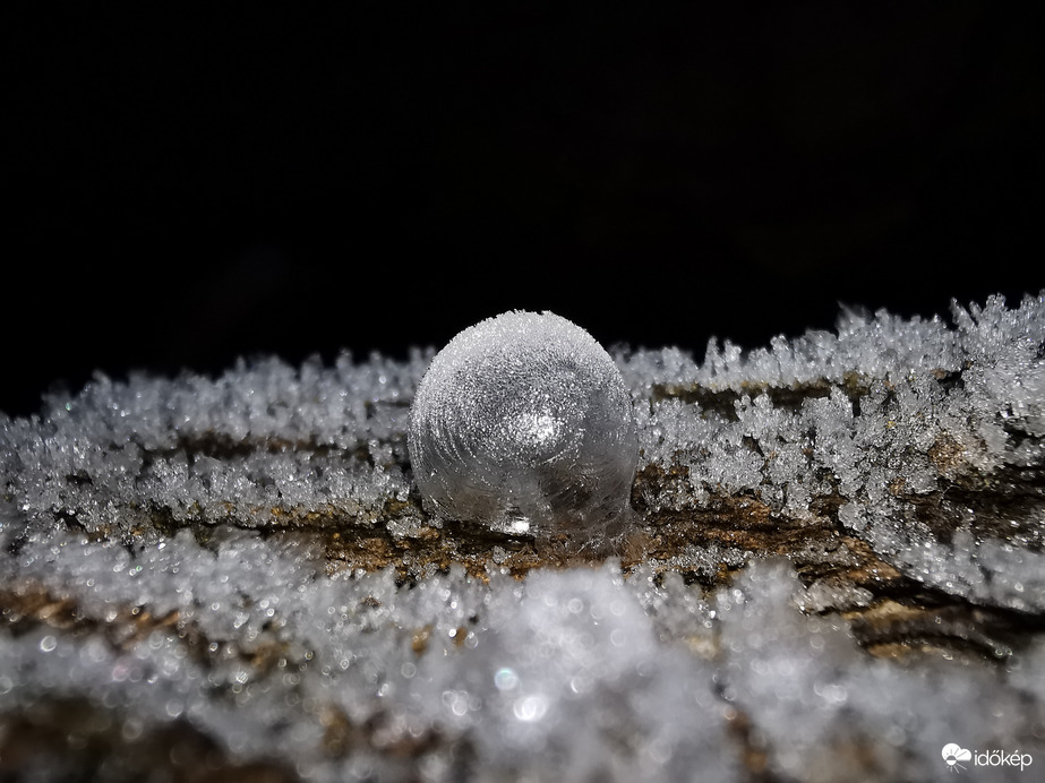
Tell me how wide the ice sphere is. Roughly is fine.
roughly 20 mm
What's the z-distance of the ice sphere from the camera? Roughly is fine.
roughly 73 mm
